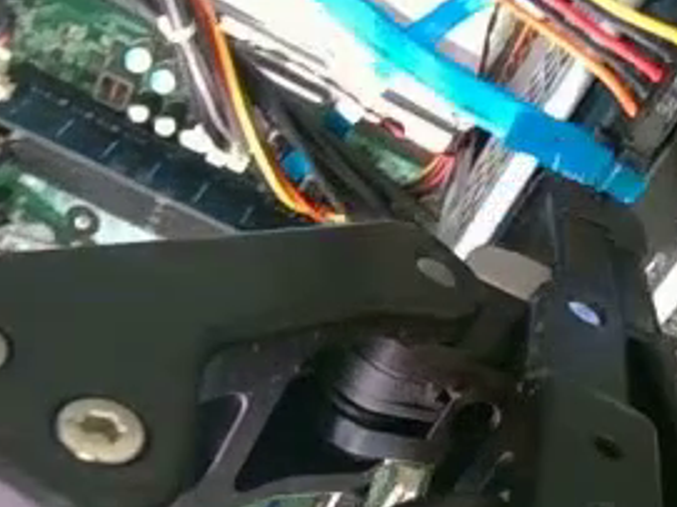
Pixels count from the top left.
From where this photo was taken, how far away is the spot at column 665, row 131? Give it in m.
0.171m

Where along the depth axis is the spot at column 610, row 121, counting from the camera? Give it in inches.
7.3in

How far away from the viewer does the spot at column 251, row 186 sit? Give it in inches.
13.8in

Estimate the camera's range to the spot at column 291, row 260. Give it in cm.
10.2cm

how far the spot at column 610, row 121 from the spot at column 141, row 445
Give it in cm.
13.4cm

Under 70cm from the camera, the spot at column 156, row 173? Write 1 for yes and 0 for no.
1

